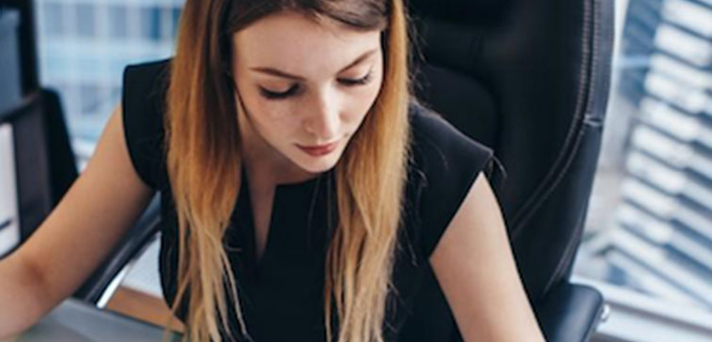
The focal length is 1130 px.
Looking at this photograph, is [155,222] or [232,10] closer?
[232,10]

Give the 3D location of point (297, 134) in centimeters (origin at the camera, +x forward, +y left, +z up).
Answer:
(105, 6, 3)

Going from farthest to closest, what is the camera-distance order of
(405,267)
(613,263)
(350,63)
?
(613,263) → (405,267) → (350,63)

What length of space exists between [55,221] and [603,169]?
1505mm

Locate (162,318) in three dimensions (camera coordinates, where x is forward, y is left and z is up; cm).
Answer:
(215, 37, -28)

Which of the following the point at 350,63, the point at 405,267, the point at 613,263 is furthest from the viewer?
the point at 613,263

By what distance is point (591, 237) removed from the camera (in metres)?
2.53

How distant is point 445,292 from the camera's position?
116 centimetres

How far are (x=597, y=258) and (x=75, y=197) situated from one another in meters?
1.55

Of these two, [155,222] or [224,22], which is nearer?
[224,22]

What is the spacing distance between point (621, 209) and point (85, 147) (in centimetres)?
134

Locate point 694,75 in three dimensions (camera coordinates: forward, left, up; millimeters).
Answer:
(2255, -658, 184)

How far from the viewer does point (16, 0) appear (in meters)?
2.25

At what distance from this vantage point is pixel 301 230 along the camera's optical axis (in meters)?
1.20

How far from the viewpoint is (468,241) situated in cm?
114

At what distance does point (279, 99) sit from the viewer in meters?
1.04

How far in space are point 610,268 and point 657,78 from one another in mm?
466

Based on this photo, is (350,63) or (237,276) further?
(237,276)

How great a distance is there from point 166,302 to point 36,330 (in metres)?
0.16

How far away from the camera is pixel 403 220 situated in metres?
1.17

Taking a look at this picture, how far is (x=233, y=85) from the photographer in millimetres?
1109

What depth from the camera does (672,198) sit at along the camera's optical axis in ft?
7.90

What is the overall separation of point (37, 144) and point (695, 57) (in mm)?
1376
